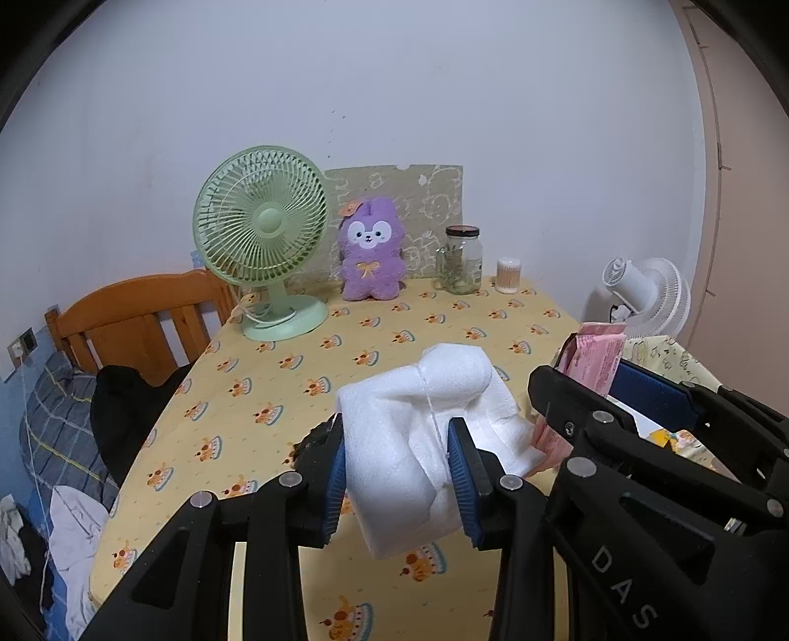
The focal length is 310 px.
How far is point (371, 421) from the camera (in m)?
0.098
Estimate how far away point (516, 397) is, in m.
0.353
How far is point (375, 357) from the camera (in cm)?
44.6
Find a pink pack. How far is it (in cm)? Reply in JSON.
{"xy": [590, 354], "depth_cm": 10.5}
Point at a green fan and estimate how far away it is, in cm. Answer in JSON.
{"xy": [259, 221], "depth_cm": 36.4}
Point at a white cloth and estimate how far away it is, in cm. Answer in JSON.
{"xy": [398, 412], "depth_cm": 10.4}
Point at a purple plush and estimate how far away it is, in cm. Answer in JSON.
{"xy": [371, 234], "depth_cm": 59.0}
